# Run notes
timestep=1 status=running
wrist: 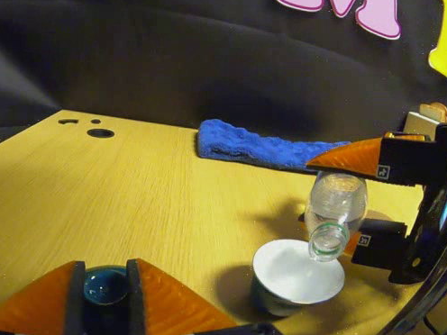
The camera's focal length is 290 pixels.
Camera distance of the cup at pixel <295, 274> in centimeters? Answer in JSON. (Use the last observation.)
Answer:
{"value_cm": 21.5}
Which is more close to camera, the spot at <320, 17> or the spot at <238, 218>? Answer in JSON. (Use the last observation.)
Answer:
{"value": "spot at <238, 218>"}
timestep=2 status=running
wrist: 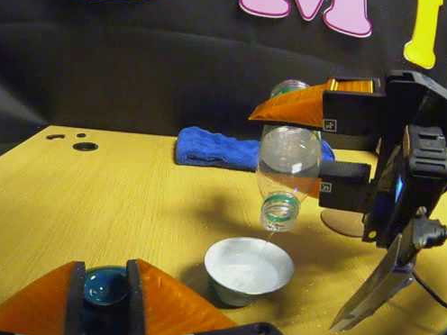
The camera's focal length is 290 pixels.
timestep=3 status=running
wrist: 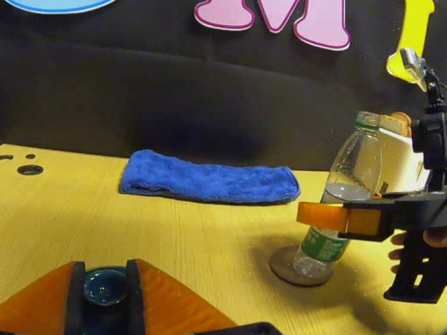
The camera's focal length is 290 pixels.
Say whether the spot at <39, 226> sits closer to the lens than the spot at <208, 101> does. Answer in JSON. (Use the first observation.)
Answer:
{"value": true}
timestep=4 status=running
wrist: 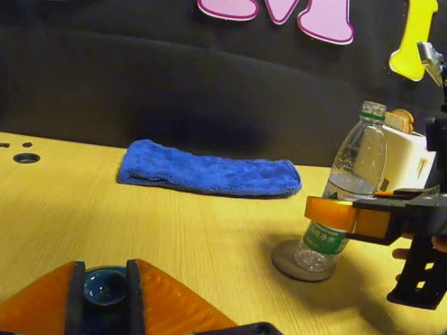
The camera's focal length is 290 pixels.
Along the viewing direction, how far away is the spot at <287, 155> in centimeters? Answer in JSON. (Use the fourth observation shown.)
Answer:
{"value_cm": 69.7}
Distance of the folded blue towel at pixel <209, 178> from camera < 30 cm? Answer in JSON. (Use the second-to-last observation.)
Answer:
{"value": false}
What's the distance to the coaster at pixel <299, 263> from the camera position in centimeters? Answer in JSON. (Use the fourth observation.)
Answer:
{"value_cm": 34.8}
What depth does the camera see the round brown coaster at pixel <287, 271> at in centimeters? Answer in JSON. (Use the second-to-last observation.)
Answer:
{"value_cm": 36.0}
